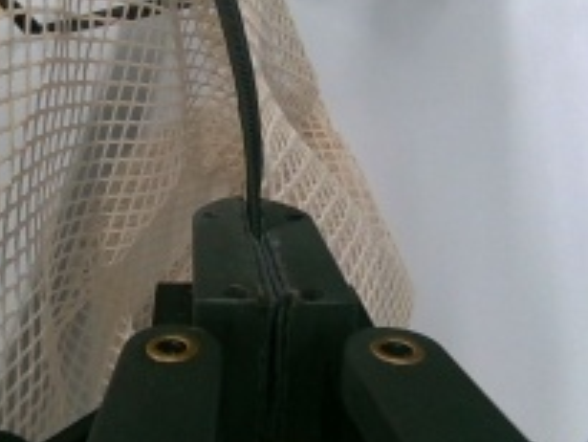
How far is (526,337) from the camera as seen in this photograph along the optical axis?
0.24 meters

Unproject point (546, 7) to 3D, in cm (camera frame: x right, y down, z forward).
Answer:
(11.3, -9.8, 30.5)

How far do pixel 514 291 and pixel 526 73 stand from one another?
10.4cm

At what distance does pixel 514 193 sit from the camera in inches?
10.41

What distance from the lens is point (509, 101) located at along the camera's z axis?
0.29m

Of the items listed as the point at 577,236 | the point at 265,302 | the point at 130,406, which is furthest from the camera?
the point at 577,236

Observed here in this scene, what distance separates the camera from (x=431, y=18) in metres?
0.33

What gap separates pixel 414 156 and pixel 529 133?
0.151ft

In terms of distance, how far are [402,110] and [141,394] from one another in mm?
254

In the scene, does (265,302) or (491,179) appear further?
(491,179)

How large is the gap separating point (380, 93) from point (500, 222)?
0.09 metres

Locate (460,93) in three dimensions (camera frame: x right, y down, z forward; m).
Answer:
(0.073, -0.058, 0.296)

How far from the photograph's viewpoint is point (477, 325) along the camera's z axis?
0.24 metres

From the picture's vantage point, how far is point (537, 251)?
0.821ft

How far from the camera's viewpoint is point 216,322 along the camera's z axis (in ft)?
0.28

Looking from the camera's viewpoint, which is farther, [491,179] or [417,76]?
[417,76]

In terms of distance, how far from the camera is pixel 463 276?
0.25 meters

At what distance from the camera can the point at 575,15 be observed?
0.30m

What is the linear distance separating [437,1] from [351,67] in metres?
0.05

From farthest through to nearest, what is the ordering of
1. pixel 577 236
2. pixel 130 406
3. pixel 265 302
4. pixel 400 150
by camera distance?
pixel 400 150 → pixel 577 236 → pixel 265 302 → pixel 130 406

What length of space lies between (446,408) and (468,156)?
0.733ft

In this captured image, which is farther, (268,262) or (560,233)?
(560,233)

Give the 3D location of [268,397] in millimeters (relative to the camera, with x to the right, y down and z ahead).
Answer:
(-4, 24, 86)
